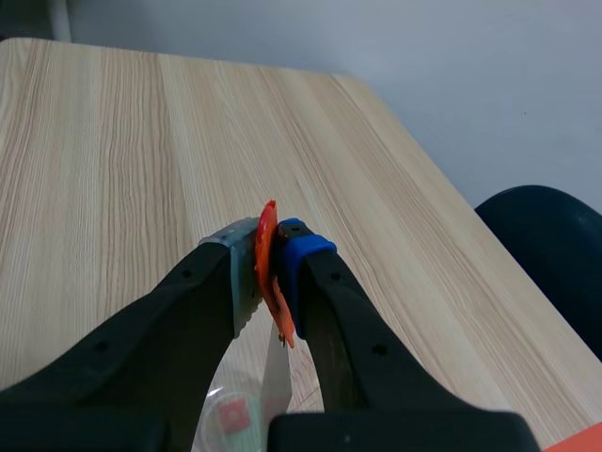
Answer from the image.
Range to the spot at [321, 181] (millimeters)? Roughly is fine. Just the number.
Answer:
473
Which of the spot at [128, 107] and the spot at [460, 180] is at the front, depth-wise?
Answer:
spot at [128, 107]
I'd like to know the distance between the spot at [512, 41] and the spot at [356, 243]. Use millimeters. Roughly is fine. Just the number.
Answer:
486
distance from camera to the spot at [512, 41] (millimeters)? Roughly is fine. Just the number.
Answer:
616
